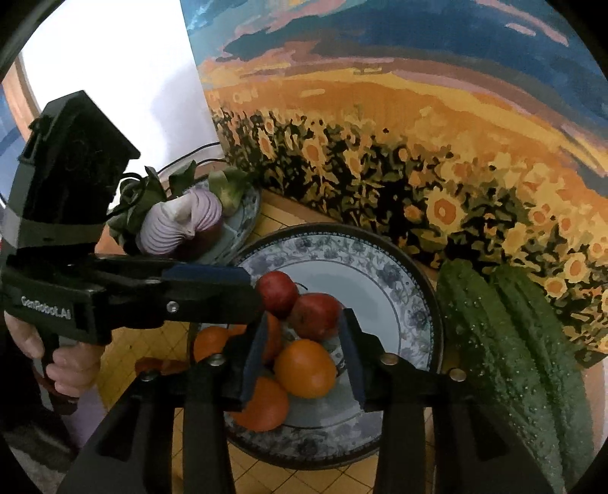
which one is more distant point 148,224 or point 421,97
point 148,224
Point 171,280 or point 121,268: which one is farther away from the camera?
point 121,268
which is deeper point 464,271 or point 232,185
point 232,185
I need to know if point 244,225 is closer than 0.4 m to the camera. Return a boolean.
true
